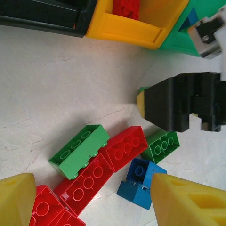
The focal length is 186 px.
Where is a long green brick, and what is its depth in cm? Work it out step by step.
Location: (80, 150)
Opposite edges: (59, 172), (103, 127)
Size in pixels = sqrt((103 - 59)**2 + (172 - 127)**2) = 63 px
Physical size ~ 6.5 cm
Depth = focal length * physical size / size in pixels = 186 * 6.5 / 63 = 19.2 cm
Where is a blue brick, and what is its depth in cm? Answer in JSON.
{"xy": [137, 183], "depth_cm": 23.4}
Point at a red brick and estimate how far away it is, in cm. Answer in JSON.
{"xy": [125, 147], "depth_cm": 23.6}
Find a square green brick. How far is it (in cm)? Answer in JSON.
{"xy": [162, 146], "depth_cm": 27.7}
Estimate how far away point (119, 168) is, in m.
0.22
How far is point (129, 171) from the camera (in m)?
0.26
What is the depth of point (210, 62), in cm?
39.9
